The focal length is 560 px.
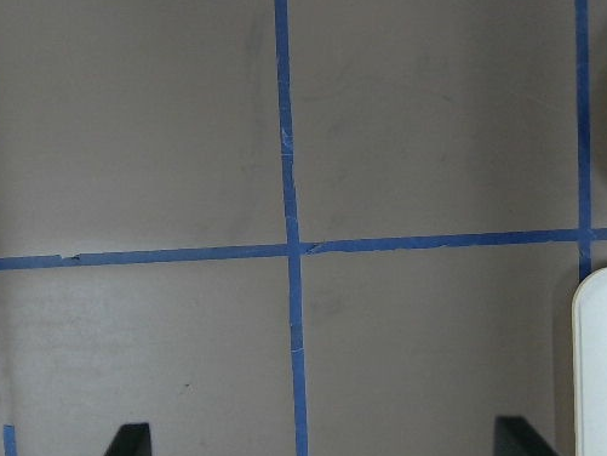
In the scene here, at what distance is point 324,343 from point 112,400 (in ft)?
0.606

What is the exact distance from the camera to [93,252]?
45.6cm

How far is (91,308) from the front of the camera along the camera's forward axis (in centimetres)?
46.0

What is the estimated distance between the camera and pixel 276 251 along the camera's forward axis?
0.462 metres

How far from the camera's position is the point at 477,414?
48.0 cm

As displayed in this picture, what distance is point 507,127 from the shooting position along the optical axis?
0.461 meters

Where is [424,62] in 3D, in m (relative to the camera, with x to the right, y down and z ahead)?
(0.096, -0.132, 0.454)

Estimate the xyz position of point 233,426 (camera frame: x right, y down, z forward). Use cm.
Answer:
(-5.9, 16.7, 47.3)

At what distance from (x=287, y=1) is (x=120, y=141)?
17.4cm

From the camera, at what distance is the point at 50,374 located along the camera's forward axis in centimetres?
46.3

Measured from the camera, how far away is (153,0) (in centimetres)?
44.2

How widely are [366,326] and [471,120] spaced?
7.38 inches

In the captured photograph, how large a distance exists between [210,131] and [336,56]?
4.61 inches

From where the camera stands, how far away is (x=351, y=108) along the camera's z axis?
1.491 ft

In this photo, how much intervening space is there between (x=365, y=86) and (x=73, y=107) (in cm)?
23.5

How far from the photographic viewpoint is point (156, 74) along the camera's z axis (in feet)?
1.465

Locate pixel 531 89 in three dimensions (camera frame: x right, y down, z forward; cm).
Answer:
(18.2, -11.1, 45.9)

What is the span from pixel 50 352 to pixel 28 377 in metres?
0.029
